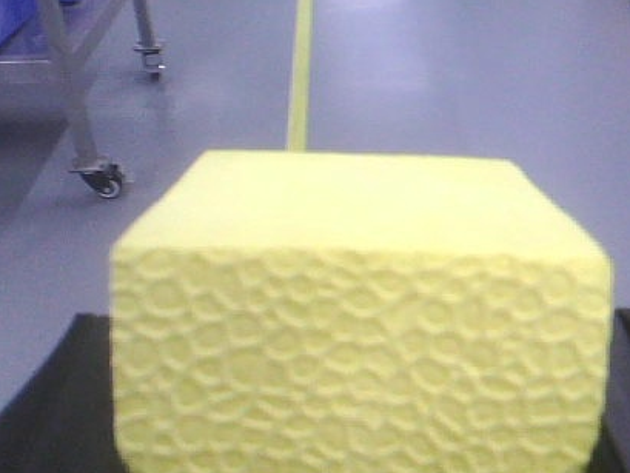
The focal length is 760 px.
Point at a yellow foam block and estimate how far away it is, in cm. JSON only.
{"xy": [359, 353], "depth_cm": 8.7}
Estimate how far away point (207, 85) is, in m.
2.46
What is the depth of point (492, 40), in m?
2.69
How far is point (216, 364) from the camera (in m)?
0.09
